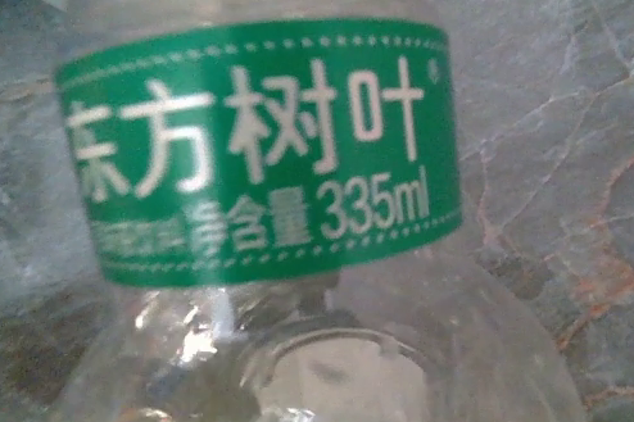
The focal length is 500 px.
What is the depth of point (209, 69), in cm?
5.6
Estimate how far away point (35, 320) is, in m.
0.092
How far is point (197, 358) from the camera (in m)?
0.069
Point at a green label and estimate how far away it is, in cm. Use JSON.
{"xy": [256, 151], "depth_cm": 5.8}
